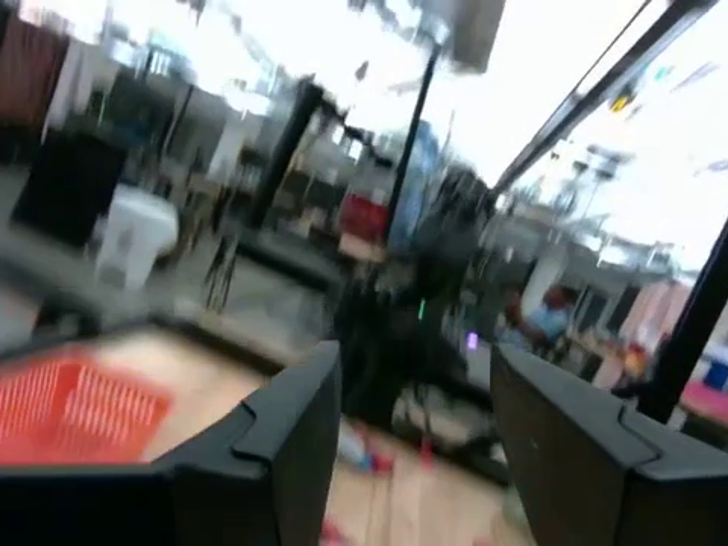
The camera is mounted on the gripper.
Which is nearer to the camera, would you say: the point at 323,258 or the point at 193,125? the point at 323,258
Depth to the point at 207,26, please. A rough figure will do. 4.2 meters
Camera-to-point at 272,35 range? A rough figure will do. 4.2 meters
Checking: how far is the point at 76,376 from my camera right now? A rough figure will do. 0.4 meters
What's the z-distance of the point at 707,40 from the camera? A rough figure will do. 3.0 meters
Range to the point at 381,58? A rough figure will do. 4.1 meters
